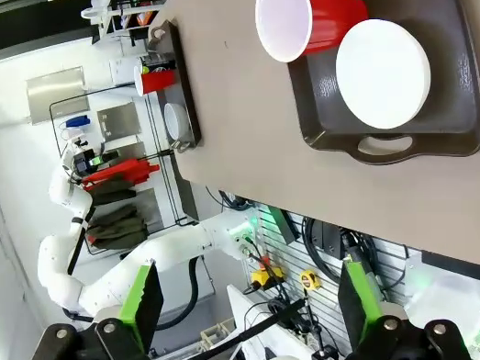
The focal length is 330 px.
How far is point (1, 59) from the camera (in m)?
3.378
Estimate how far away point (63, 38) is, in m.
3.678
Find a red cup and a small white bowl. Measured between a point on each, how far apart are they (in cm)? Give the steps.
Red cup: at (310, 13), depth ≈ 28.5 cm
Small white bowl: at (176, 114), depth ≈ 94.7 cm
Gap across the image ≈ 26.3 cm
Depth gap = 94.7 − 28.5 = 66.2 cm
Total distance = √(gap across the image² + depth gap²) = √(26.3² + 66.2²) = 71.2 cm
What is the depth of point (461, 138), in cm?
29.0
